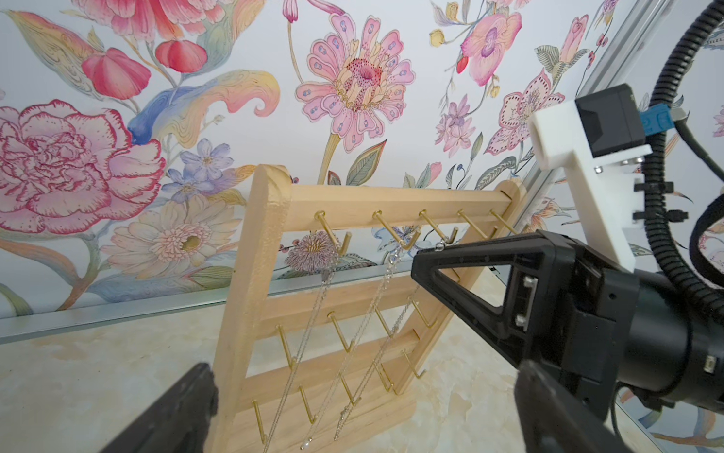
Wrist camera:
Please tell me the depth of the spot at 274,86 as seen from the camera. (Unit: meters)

Looks like 0.32m.

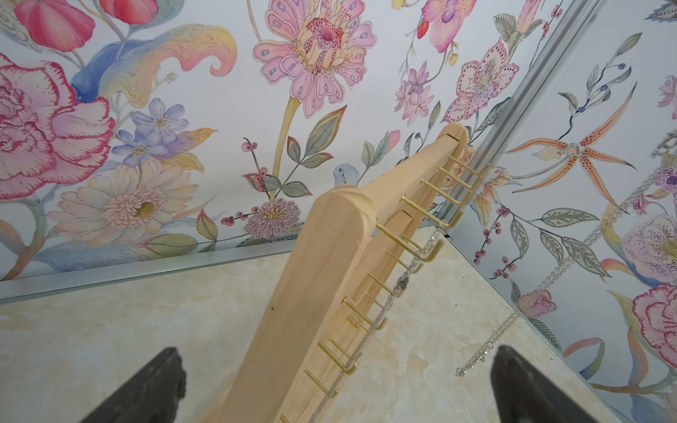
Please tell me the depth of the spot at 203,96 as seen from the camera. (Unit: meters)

Looks like 0.31m.

